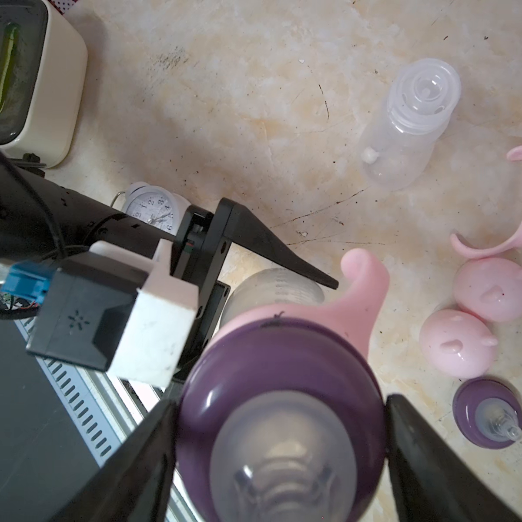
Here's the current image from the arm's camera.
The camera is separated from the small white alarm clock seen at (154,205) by 35.9 cm.
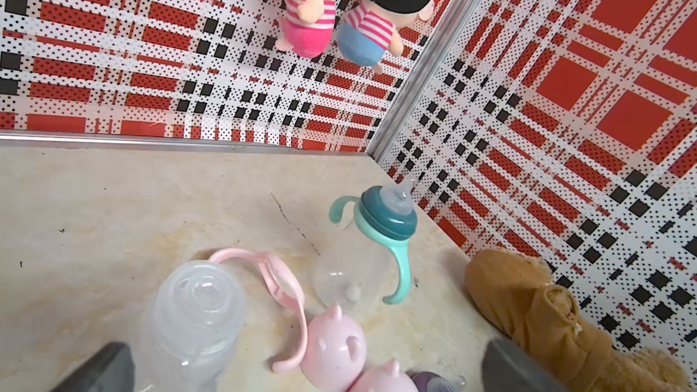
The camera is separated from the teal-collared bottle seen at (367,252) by 41.0 cm.
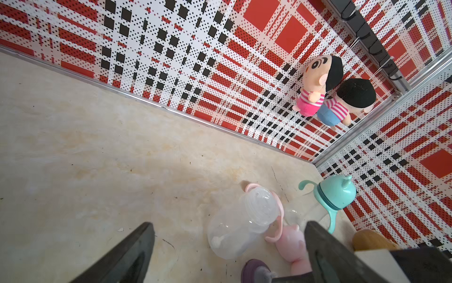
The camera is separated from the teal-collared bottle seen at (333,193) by 36.7 cm.
